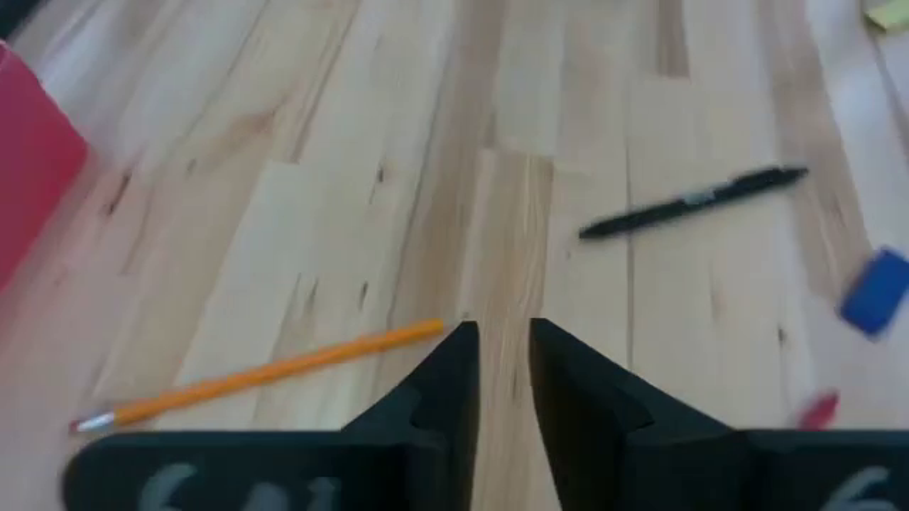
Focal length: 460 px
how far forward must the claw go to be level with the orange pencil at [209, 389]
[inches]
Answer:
Approximately 3.4 inches.
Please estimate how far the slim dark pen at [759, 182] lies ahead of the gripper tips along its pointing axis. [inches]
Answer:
Approximately 6.6 inches.
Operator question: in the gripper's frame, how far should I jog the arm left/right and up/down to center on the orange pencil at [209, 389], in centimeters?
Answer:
Left: 13.0 centimeters and down: 7.7 centimeters.
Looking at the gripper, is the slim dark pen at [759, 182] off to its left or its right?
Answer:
Right.
